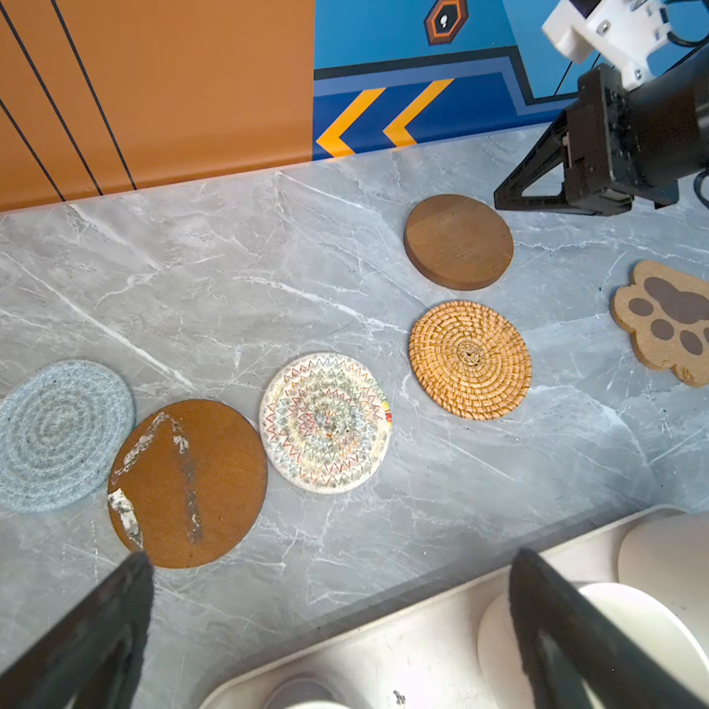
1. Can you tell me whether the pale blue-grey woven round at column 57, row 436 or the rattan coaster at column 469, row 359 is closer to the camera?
The pale blue-grey woven round.
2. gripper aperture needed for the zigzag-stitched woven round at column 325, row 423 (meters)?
~0.102 m.
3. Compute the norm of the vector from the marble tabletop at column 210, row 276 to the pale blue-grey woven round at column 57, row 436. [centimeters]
~17.1 cm.
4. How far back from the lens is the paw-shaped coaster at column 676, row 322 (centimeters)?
~37.6 cm.
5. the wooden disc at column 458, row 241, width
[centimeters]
~10.9 cm.
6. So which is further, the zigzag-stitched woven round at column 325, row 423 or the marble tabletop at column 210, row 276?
The marble tabletop.
